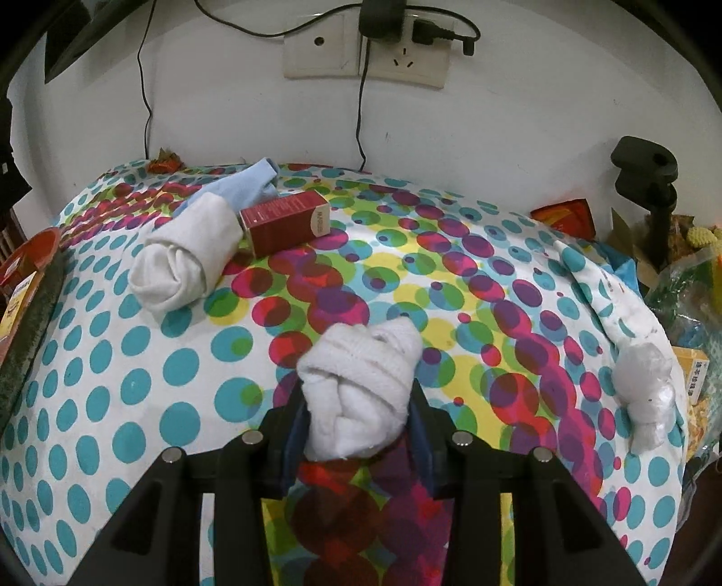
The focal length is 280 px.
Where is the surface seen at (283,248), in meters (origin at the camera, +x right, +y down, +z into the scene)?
(-0.053, -0.046, 0.196)

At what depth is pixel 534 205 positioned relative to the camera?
0.847ft

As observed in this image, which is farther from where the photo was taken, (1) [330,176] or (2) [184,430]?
(1) [330,176]

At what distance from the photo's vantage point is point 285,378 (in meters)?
0.13

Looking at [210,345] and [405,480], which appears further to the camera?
[210,345]

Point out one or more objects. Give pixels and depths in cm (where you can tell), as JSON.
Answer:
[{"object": "knotted white plastic bag", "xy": [645, 383]}, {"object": "dark red box", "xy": [284, 221], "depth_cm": 18.0}, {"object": "black clamp", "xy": [645, 167]}, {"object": "blue cloth", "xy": [248, 185], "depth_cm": 18.3}, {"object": "dotted tablecloth", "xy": [136, 383], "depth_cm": 12.0}, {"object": "rolled white cloth", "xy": [361, 374], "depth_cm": 9.8}]

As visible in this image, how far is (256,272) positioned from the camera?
18.1cm

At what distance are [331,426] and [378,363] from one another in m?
0.03

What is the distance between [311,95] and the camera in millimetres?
234

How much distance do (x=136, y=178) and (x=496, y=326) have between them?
1.683ft

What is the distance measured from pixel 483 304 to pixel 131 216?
0.38 meters

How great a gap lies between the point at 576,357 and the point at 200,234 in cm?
25.6

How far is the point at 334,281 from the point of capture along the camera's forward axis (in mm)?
179

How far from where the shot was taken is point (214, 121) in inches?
10.75

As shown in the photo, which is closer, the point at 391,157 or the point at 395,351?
the point at 395,351

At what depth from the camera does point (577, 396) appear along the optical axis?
0.13m

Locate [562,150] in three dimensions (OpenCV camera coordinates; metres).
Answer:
(0.221, -0.172, 0.196)

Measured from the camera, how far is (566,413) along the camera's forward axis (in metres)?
0.12
